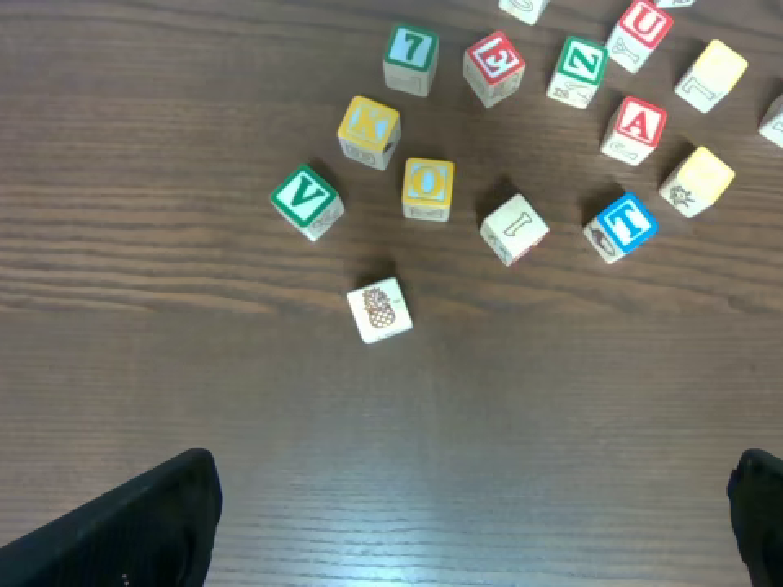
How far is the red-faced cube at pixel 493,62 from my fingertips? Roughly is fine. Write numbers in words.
Thirty-one centimetres.

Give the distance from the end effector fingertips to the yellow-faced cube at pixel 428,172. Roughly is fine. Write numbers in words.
Twenty-six centimetres.

